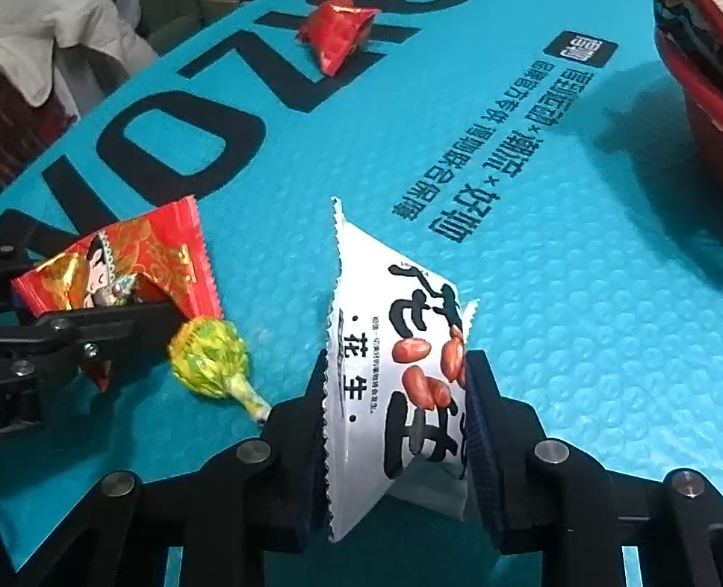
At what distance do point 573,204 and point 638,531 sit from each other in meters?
0.131

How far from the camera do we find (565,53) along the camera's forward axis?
22.2cm

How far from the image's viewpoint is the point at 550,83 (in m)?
0.208

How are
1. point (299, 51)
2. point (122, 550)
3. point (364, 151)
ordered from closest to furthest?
point (122, 550), point (364, 151), point (299, 51)

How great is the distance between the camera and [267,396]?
0.496 ft

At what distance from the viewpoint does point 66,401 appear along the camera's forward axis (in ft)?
0.560

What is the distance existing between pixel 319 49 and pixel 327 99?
0.152ft

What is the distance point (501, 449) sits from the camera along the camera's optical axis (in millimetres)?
81

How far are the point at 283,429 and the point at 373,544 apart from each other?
2.16 inches

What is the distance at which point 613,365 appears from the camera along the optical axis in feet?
0.410

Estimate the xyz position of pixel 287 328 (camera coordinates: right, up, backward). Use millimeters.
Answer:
(-27, -13, -165)

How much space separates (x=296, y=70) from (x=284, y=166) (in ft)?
0.337

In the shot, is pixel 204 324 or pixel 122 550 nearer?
pixel 122 550

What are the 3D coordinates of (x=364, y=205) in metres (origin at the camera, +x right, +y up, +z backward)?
(0.001, 0.036, -0.190)

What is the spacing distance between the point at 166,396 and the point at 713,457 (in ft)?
0.607

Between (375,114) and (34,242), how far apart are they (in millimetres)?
231

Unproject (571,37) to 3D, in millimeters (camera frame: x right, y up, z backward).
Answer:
(129, 157, -231)

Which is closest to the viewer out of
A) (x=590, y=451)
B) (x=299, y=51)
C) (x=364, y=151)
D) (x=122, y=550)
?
(x=122, y=550)

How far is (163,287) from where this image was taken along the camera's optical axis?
151 millimetres

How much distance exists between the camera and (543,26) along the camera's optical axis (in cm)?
24.4

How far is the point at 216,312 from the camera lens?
16.1 cm

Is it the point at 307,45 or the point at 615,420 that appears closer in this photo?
the point at 615,420

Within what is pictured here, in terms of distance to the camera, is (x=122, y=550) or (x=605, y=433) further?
(x=605, y=433)
